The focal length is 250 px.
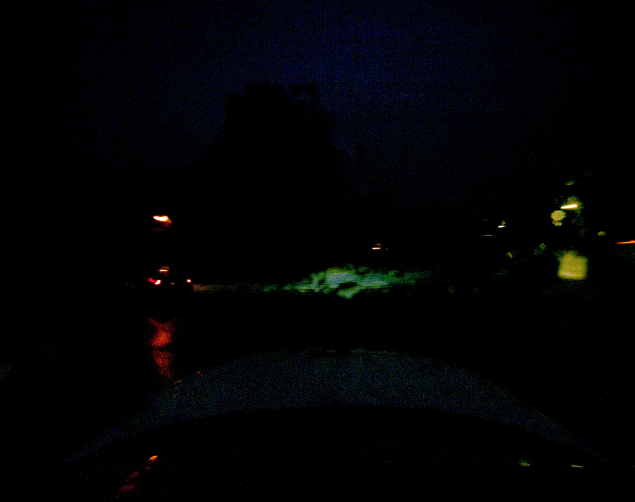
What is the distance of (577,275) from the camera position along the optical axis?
10.4 metres

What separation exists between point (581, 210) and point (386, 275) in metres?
44.6

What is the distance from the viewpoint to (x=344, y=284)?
12.2 m

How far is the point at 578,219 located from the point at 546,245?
8.22m

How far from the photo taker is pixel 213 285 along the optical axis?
18.3 meters

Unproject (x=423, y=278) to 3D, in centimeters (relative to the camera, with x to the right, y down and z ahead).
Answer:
(553, 143, 1285)

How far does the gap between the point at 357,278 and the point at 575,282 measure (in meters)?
8.85

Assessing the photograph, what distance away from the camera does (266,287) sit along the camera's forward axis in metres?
14.1

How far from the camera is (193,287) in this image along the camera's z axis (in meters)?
11.0

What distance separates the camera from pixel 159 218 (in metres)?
23.5

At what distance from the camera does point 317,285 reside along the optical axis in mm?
12774

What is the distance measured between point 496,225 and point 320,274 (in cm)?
3009

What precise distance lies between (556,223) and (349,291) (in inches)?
2263

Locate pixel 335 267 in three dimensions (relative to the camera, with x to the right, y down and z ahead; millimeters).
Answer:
(1182, 1034, 16402)

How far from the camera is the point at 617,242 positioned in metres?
16.4

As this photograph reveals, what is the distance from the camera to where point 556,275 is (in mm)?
10955

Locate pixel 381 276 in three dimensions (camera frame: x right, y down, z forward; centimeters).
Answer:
(359, 140, 1396)
